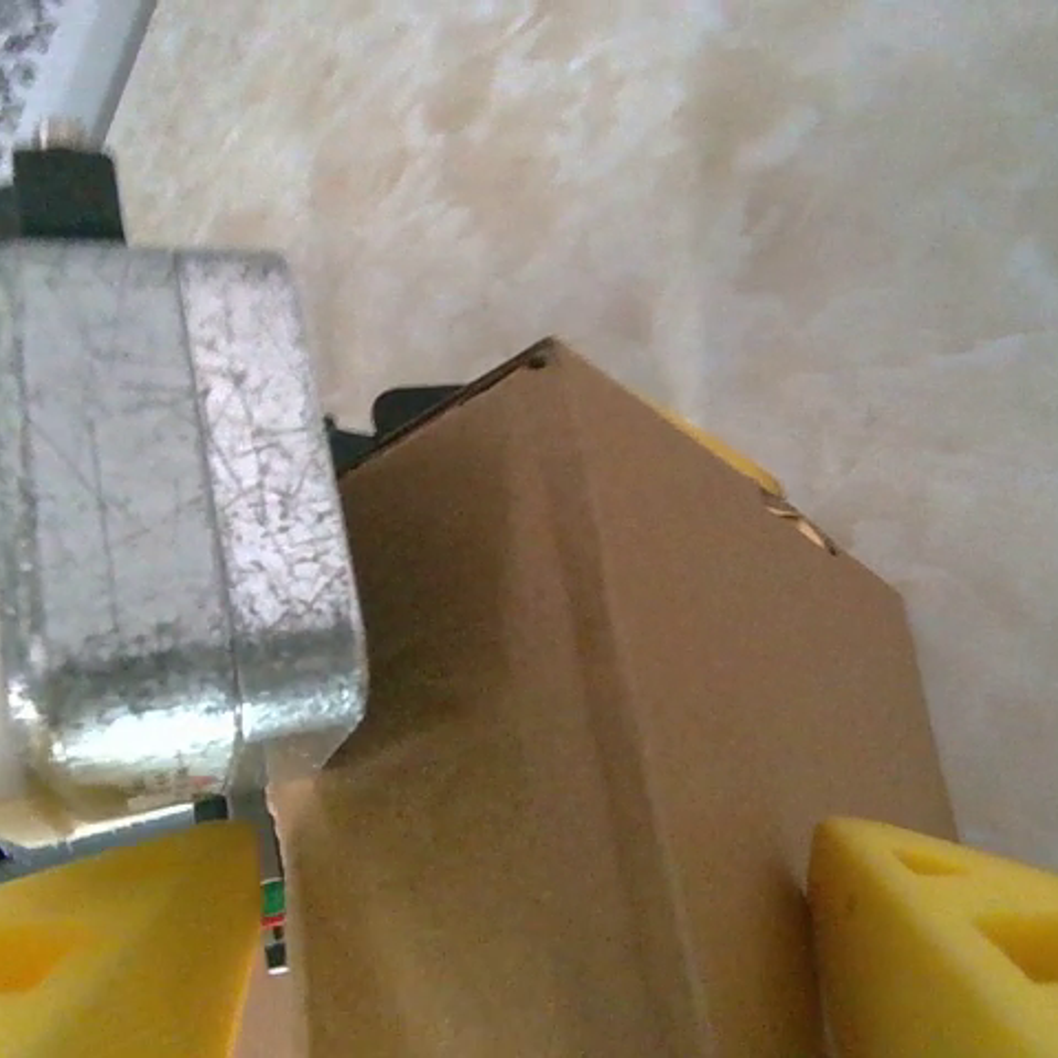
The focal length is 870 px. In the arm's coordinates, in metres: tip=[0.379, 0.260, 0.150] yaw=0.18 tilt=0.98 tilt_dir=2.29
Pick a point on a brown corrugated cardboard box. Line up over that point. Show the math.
Brown corrugated cardboard box: pixel (635, 684)
Spot straight below the gripper: (530, 865)
Offset right in the image ~ 0.020 m
Offset up in the image ~ 0.017 m
Image right, in the arm's axes = (cos(yaw), sin(yaw)) = (cos(0.18), sin(0.18)) = (0.984, 0.179)
Image up, in the arm's axes = (-sin(yaw), cos(yaw)) = (-0.179, 0.984)
Move = offset right * image right + offset up * image up = 0.020 * (0.984, 0.179) + 0.017 * (-0.179, 0.984) = (0.017, 0.020) m
New position = tip + move = (0.379, 0.260) + (0.017, 0.020) = (0.396, 0.280) m
Length of the move = sqrt(0.017**2 + 0.020**2) = 0.026 m
Lined up to begin with (within 0.02 m)? 0.026 >= 0.02, so no
